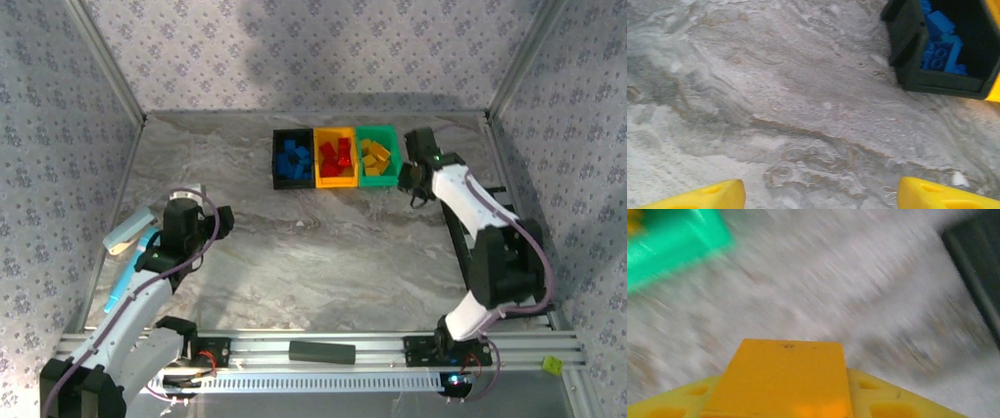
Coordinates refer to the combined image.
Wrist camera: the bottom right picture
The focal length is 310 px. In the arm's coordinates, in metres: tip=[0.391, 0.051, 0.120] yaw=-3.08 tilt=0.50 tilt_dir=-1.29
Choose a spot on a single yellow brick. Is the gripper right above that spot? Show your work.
Single yellow brick: pixel (782, 378)
Where the gripper would land: (778, 389)
Error right in the picture: about 0.004 m
Error up in the picture: about 0.009 m
Picture right, in the arm's axes = (cos(yaw), sin(yaw)) = (cos(-3.08), sin(-3.08)) = (-0.998, -0.062)
Picture up, in the arm's axes = (-sin(yaw), cos(yaw)) = (0.062, -0.998)
Move = error right * picture right + error up * picture up = 0.004 * (-0.998, -0.062) + 0.009 * (0.062, -0.998) = (-0.003, -0.009) m
New position = tip + move = (0.391, 0.051) + (-0.003, -0.009) = (0.388, 0.042) m
Distance to move = sqrt((-0.003)^2 + (-0.009)^2) = 0.009 m
Lined up (within 0.02 m)? 0.009 < 0.02, so yes
